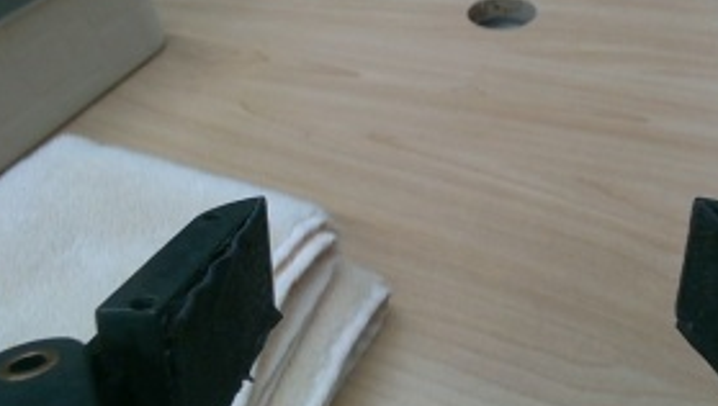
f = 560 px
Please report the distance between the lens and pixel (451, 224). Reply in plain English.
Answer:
Pixel (451, 224) appears at a camera distance of 10.1 in.
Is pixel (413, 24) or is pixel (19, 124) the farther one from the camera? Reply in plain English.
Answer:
Out of pixel (413, 24) and pixel (19, 124), the one further from the camera is pixel (413, 24).
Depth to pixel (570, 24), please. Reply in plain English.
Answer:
The photo places pixel (570, 24) at a depth of 14.3 in.
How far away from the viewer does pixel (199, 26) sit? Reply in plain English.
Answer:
The range from the camera to pixel (199, 26) is 17.4 in.
